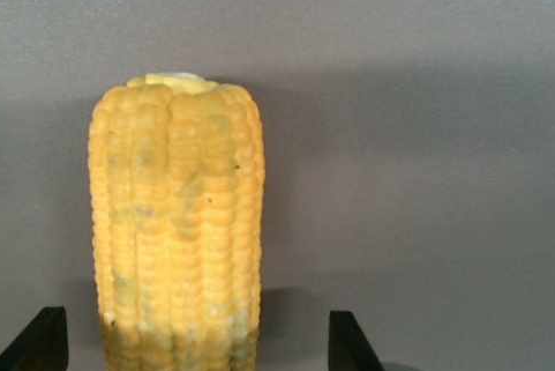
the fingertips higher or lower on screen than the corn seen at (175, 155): lower
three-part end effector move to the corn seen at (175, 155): 0 cm to the left, 7 cm up, 5 cm back
